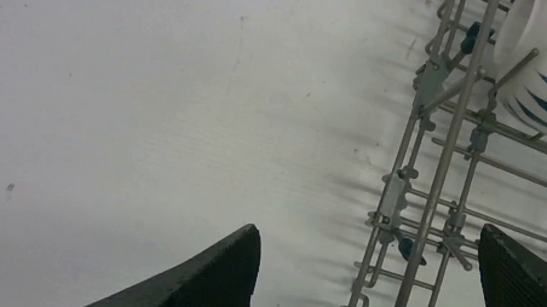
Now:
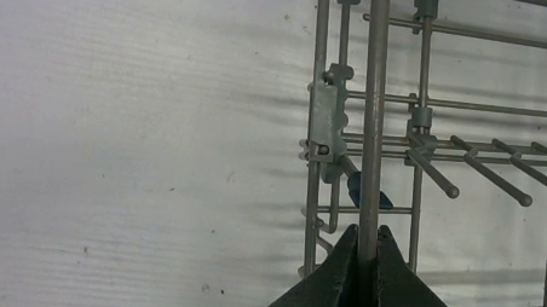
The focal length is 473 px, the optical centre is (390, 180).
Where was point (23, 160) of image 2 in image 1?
[162, 229]
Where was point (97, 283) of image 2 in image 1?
out of view
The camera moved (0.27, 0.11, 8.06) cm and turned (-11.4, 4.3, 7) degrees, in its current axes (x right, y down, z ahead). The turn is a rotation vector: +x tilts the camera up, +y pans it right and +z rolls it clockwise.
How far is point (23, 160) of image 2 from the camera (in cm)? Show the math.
Same point in image 1: (162, 229)
Lens distortion: too large to triangulate
Depth by eye ~ 22.9 cm
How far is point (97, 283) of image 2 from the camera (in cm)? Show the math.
Same point in image 1: out of view, so can't triangulate
Depth by eye ~ 24.3 cm
